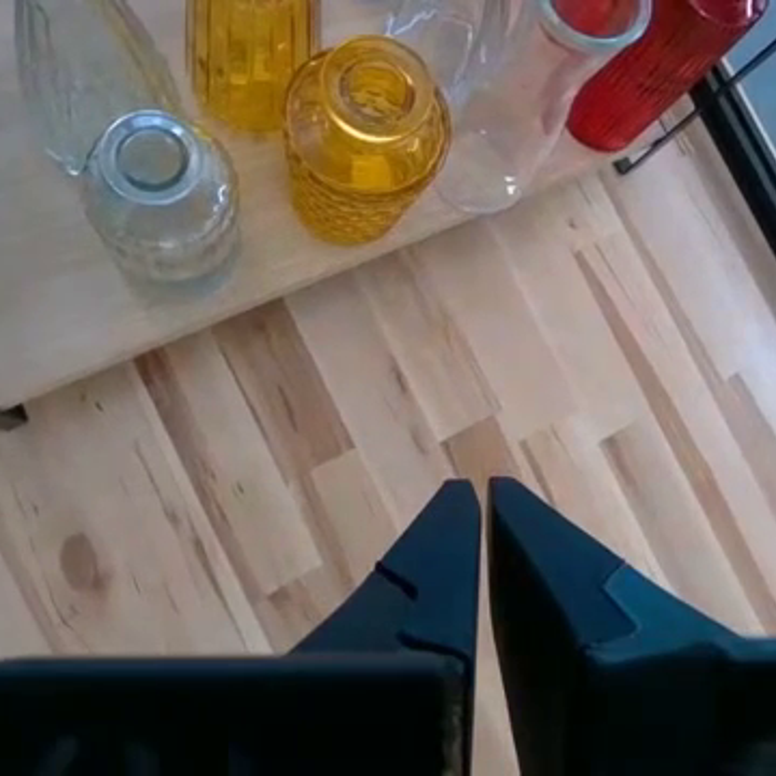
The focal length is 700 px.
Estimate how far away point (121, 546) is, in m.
0.361
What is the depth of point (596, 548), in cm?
7.9
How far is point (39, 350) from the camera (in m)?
0.326
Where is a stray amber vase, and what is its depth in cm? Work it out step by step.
Position in the image: (369, 130)
Endpoints: (285, 140), (449, 140)
Apparent span = 449 - 285 = 164 px
Actual span ≈ 6.9 cm
Distance = focal length * actual span / apparent span = 700 * 6.9 / 164 = 29.5 cm
